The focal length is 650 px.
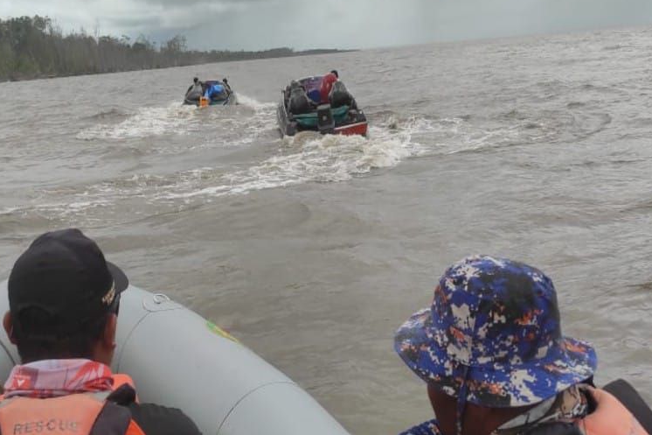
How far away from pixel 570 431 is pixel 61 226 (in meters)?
8.71

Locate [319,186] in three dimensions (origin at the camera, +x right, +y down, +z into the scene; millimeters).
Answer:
(-100, -470, 10014)

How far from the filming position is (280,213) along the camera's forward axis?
8673mm

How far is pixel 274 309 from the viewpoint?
18.8ft

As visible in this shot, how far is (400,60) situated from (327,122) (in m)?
45.6

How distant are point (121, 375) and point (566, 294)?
14.6 feet

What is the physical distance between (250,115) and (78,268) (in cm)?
2074

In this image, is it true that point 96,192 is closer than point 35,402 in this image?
No

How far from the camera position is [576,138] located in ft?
41.2

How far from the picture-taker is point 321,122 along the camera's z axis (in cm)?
1353

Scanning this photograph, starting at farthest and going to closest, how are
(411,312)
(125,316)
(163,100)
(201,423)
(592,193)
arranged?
(163,100), (592,193), (411,312), (125,316), (201,423)

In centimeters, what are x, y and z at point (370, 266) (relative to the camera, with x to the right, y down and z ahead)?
(44, 49, 654)

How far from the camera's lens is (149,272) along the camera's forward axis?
269 inches

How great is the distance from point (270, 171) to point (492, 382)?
1056 cm

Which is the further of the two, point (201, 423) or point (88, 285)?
point (201, 423)

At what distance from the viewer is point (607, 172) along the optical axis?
9.52 metres

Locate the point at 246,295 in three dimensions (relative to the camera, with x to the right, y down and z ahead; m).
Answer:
(-0.73, 0.72, 6.06)

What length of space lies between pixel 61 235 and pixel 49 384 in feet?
1.43

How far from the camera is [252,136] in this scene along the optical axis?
1634 centimetres

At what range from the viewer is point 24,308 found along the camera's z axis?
167cm

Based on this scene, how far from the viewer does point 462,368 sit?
1.14 meters

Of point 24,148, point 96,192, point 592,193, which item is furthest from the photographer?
point 24,148

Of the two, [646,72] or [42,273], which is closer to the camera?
[42,273]
